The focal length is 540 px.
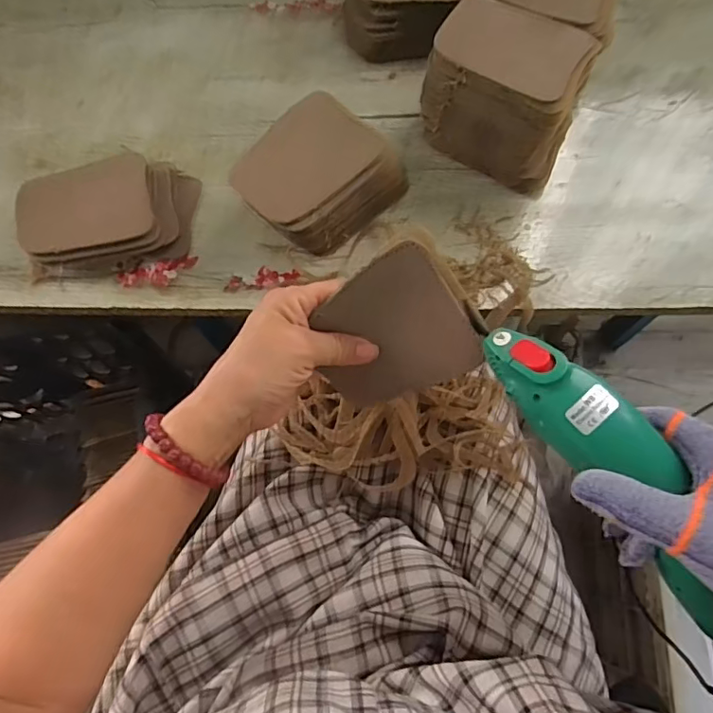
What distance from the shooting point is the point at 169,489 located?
310 millimetres

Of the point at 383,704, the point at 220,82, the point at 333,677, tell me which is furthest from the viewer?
the point at 220,82

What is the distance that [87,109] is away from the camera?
0.57m

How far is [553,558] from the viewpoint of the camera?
43.6 centimetres

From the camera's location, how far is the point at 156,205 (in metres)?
0.49

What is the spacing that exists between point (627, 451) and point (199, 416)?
23.3cm

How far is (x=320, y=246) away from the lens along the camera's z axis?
469 mm

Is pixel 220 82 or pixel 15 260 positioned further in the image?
pixel 220 82

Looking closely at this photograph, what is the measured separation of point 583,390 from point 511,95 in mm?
279

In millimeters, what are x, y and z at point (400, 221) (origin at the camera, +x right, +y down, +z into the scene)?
(41, -127, 505)

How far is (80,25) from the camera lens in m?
0.61

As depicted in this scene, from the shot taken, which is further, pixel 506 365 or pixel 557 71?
pixel 557 71

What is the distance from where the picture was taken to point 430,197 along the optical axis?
51.5cm

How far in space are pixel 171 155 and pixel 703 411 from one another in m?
0.96

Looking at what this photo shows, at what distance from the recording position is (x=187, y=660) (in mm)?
382

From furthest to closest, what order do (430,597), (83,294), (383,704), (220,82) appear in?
(220,82) → (83,294) → (430,597) → (383,704)

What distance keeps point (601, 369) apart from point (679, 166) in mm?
536

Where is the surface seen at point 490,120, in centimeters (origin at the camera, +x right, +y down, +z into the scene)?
(11.6, -20.2, 46.1)

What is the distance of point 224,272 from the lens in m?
0.49

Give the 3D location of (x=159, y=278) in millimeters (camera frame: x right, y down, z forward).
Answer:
(-178, -70, 490)

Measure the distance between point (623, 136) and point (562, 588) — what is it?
1.424 ft

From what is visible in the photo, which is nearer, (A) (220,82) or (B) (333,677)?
(B) (333,677)

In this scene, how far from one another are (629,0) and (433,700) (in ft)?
2.38
